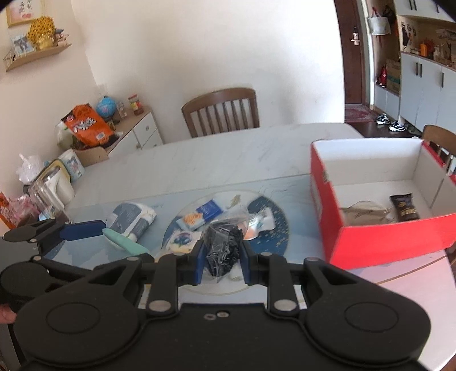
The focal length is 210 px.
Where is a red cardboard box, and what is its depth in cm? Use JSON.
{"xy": [350, 171], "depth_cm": 38.8}
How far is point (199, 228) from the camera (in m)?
0.416
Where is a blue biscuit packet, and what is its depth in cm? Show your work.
Pixel: (209, 210)
Opposite edges: (181, 228), (218, 205)
Size in the image = sqrt((218 - 181)^2 + (228 - 205)^2) = 44 px
Real size: about 8.9 cm
Distance from the camera = focal length * real size / size in the image = 210 * 8.9 / 44 = 42.5 cm
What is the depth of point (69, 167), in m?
0.740
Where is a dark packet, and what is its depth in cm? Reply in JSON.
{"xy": [404, 213], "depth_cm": 28.0}
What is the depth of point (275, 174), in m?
0.498
